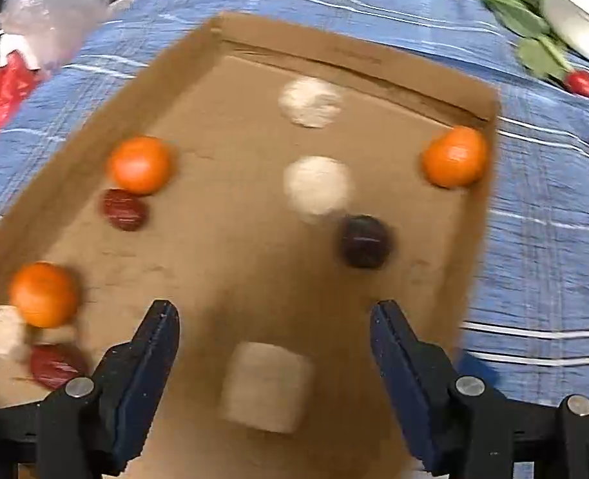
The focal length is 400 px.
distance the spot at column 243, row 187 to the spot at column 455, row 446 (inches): 6.8
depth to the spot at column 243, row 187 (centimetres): 21.1
